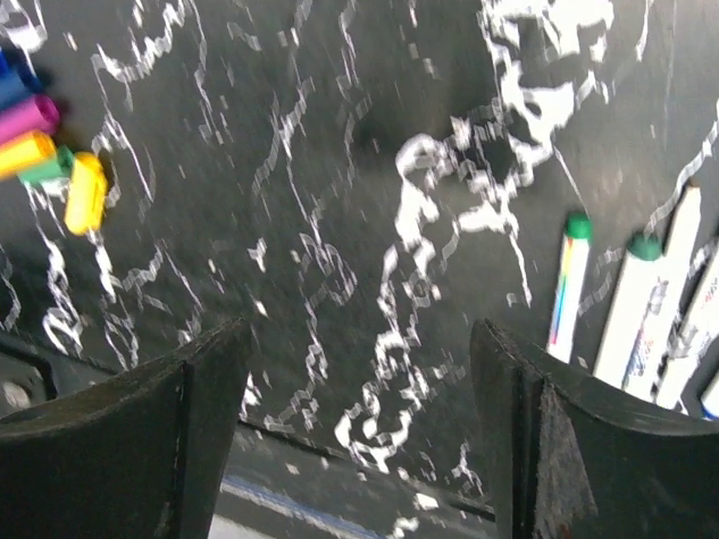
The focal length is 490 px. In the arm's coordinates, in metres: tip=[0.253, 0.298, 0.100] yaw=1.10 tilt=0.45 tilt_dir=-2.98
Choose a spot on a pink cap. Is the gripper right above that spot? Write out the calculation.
Pink cap: pixel (33, 114)
Spot straight below the gripper: (417, 219)
Offset right in the picture ≈ -0.181 m
Offset up in the picture ≈ 0.039 m
Picture right, in the arm's axes = (cos(yaw), sin(yaw)) = (cos(1.10), sin(1.10)) = (0.454, 0.891)
Picture up, in the arm's axes = (-sin(yaw), cos(yaw)) = (-0.891, 0.454)
Move = offset right * picture right + offset up * picture up = -0.181 * (0.454, 0.891) + 0.039 * (-0.891, 0.454) = (-0.117, -0.144) m
Target = tip + move = (0.253, 0.298) + (-0.117, -0.144) = (0.136, 0.154) m
Distance to move = sqrt((-0.117)^2 + (-0.144)^2) = 0.186 m
Lined up (within 0.02 m)? 0.186 >= 0.02, so no
